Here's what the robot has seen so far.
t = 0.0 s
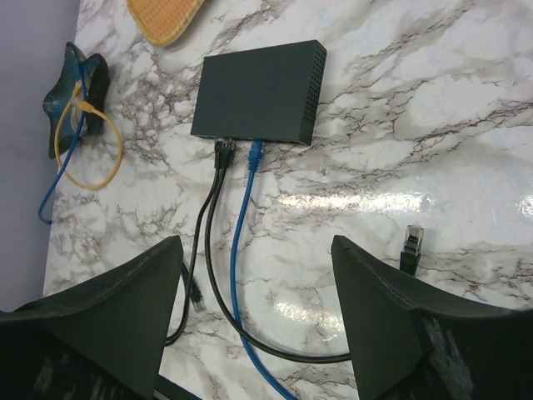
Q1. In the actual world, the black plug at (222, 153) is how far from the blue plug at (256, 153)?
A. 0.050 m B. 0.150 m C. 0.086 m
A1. A.

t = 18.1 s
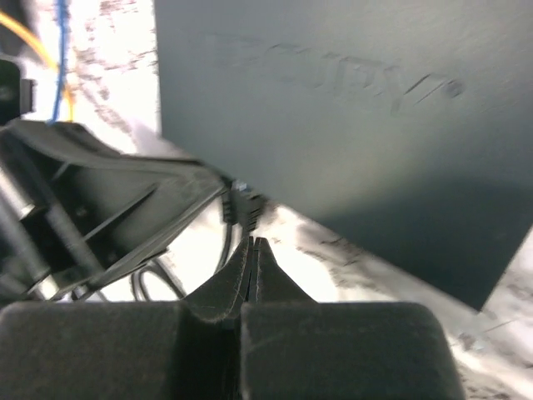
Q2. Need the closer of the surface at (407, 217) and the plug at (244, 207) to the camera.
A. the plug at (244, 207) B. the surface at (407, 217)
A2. B.

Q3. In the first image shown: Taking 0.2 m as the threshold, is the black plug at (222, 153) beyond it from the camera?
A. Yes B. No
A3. A.

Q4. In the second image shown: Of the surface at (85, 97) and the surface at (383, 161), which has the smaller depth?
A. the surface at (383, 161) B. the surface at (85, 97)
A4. A.

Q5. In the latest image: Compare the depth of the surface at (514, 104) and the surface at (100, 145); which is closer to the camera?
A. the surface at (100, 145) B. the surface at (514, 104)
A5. B.

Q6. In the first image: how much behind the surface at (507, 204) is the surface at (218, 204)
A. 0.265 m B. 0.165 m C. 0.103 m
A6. B.

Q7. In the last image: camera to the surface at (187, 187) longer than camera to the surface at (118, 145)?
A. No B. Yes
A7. A.

